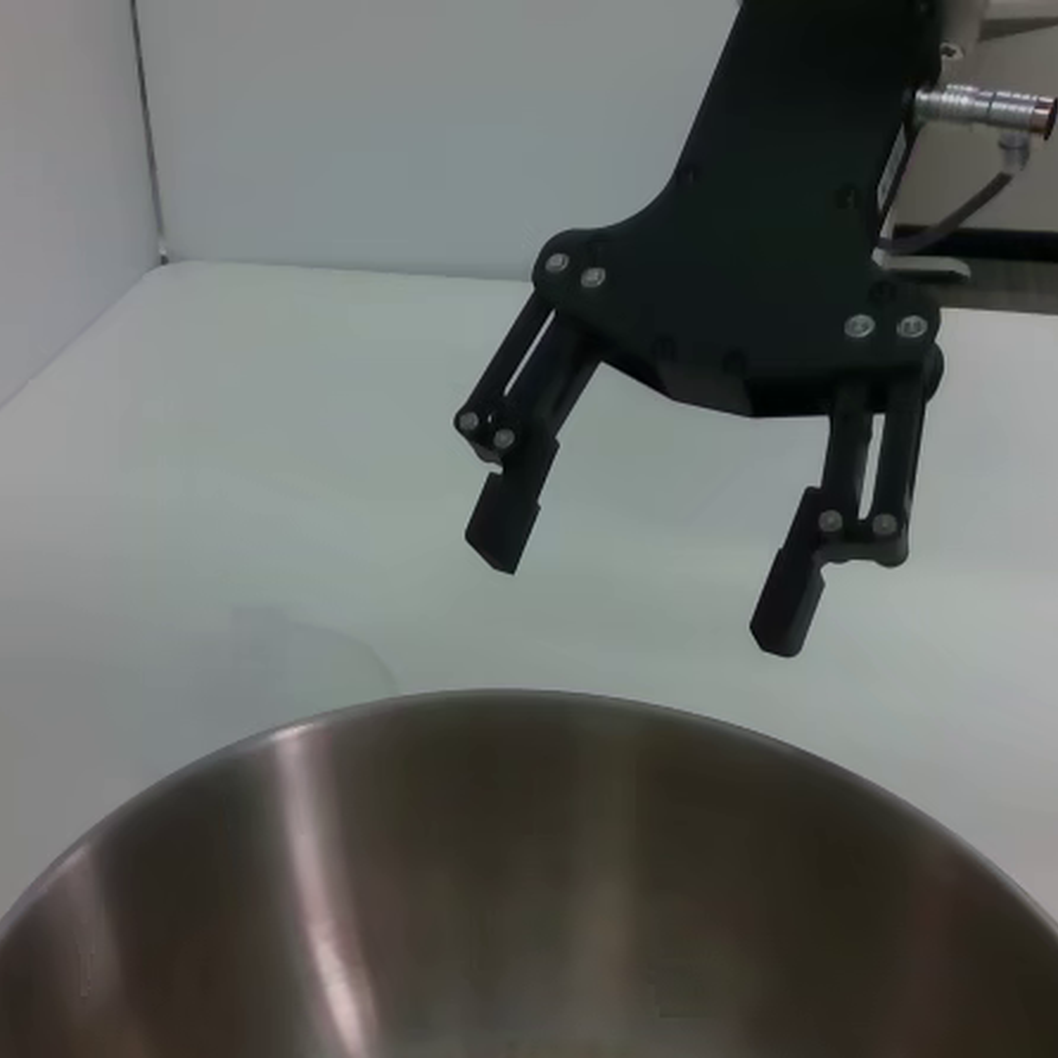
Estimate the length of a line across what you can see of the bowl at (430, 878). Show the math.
Real span: about 20.9 cm
Edge pixels: (8, 915), (1044, 915)
Span in pixels = 1044 - 8 = 1036 px
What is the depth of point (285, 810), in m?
0.349
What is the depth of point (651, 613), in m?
0.526
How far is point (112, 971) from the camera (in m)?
0.318
